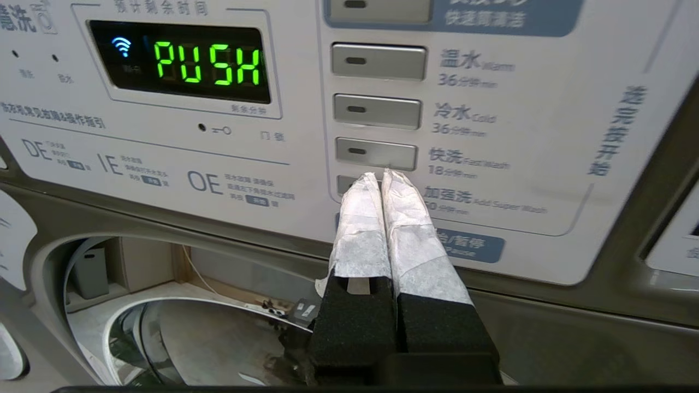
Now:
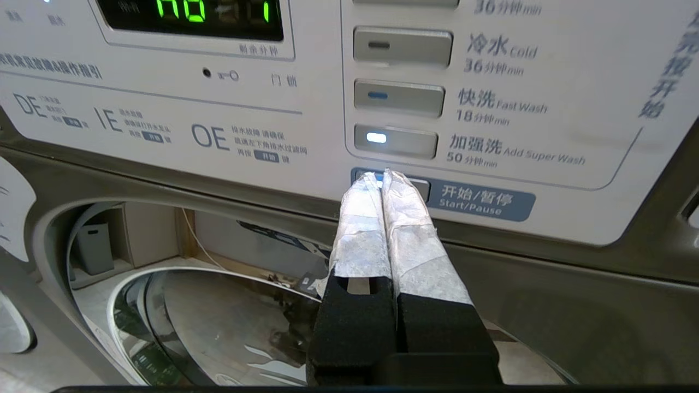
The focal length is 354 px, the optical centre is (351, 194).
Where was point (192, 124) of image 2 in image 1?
[188, 171]
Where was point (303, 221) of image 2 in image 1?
[292, 259]
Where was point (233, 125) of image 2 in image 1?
[226, 173]
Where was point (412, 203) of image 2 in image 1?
on the gripper
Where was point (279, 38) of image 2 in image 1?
[268, 101]
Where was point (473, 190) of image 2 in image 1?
[448, 235]
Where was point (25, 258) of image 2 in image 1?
[22, 287]
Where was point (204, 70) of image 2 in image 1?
[199, 125]
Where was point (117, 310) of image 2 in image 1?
[113, 338]
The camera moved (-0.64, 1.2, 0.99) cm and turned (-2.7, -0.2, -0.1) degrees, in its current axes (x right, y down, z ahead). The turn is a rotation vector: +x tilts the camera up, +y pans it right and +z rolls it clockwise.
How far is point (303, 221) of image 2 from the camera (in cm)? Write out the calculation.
In image 1: (292, 259)
Lens distortion: small
With the camera's turn undone = (292, 259) rotated by (2.7, 0.2, 0.1) degrees = (294, 242)
Disparity in y = 242 - 221 = 21 px
Pixels from centre = 242 - 194 = 48 px
Depth = (focal length * move down - pixels from centre * move ahead) / disparity = (354 * 1.2 - 48 * 0.99) / 21 = (424.8 - 47.52) / 21 = 377.28 / 21 = 18.0 cm
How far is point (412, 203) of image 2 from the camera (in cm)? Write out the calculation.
In image 1: it moves with the camera, so can't triangulate
Depth ≈ 11.7 cm
